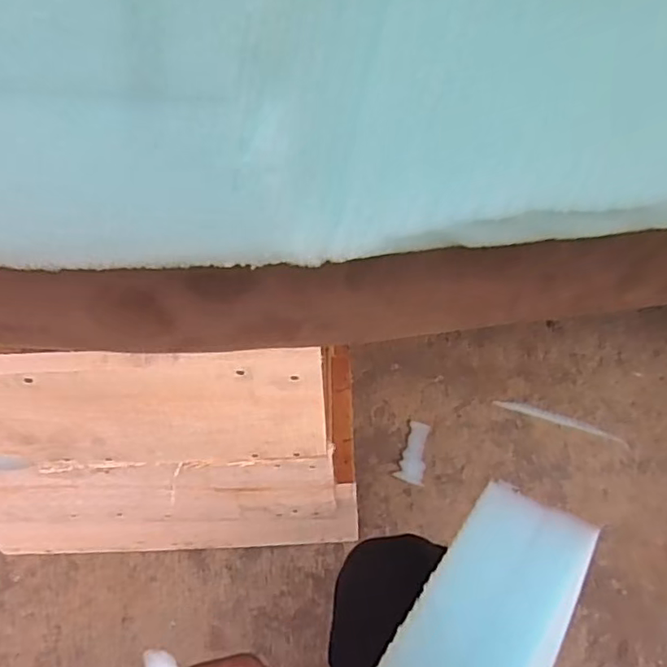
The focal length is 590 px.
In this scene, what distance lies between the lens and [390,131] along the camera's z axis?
0.156 metres

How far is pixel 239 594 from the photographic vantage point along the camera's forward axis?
0.751 metres

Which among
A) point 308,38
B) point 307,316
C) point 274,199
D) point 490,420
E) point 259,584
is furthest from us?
point 490,420

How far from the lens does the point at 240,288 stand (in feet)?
1.220

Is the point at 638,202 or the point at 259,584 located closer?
the point at 638,202

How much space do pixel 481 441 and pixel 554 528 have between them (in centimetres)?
41.2

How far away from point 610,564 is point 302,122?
2.606ft

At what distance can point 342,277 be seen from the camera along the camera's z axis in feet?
1.228

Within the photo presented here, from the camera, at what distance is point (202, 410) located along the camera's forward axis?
463 mm

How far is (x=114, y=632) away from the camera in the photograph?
0.728m

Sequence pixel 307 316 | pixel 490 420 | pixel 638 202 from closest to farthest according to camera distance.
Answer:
pixel 638 202, pixel 307 316, pixel 490 420

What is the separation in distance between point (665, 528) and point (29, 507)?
786 mm

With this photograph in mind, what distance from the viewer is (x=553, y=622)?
431 mm

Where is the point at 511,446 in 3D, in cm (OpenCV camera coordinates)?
(26.2, 16.6, 87.0)

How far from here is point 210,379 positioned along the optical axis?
432 mm

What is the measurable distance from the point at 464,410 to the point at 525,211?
757 millimetres

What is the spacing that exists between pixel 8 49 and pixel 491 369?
89.3 cm

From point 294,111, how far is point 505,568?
419 mm

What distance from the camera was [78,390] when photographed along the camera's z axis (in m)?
0.437

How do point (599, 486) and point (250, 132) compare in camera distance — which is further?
point (599, 486)

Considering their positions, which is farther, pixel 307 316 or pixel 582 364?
pixel 582 364

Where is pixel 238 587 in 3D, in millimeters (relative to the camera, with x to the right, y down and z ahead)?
(-121, 325, 756)

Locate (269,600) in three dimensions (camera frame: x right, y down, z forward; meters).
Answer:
(-0.081, 0.338, 0.747)
